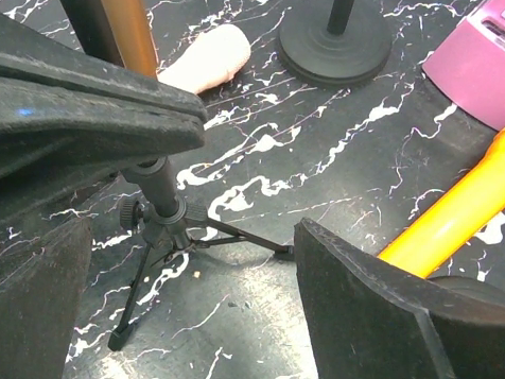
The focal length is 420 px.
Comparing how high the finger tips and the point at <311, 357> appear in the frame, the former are higher.
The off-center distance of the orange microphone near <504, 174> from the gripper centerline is 23 cm to the right.
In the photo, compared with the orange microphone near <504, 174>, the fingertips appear lower.
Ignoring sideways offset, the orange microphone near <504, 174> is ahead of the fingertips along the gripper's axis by 12 cm.
